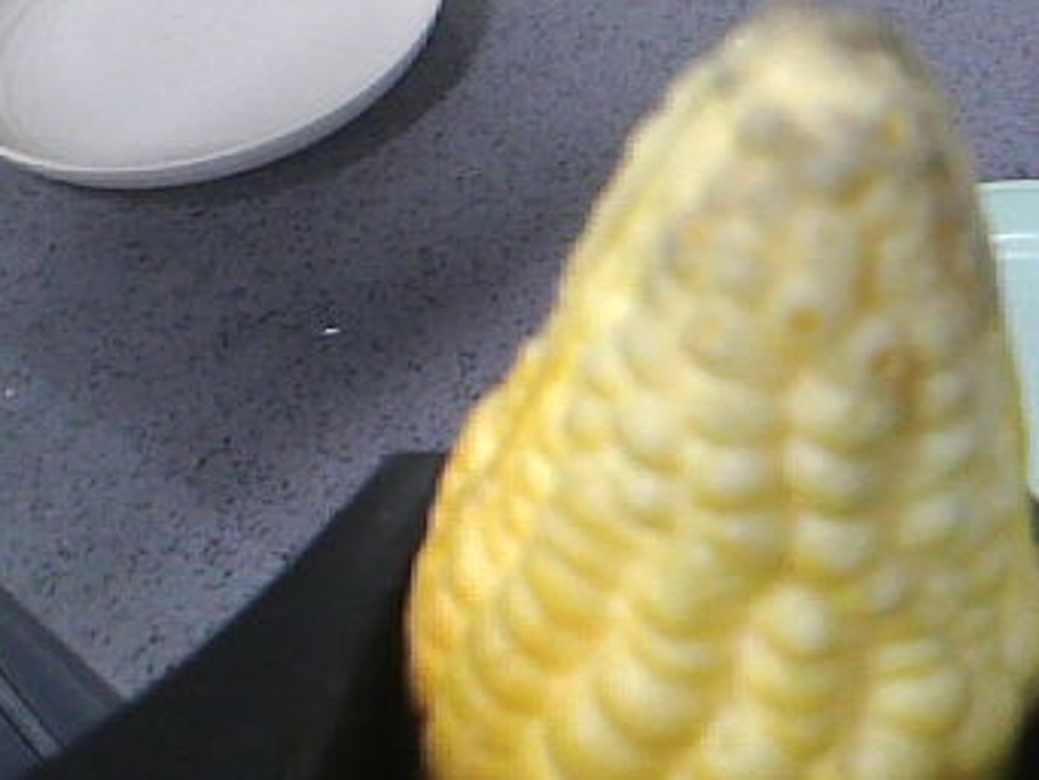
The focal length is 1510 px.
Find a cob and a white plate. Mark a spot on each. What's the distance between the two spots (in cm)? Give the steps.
Cob: pixel (732, 598), depth ~ 7.6 cm
White plate: pixel (196, 19), depth ~ 63.1 cm
Difference across the image ~ 23.2 cm
Depth difference = 63.1 - 7.6 = 55.5 cm
Total distance = sqrt(difference across the image**2 + depth difference**2) = sqrt(23.2**2 + 55.5**2) = 60.2 cm
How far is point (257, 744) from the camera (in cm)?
7.6
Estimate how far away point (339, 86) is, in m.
0.589
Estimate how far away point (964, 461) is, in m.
0.079
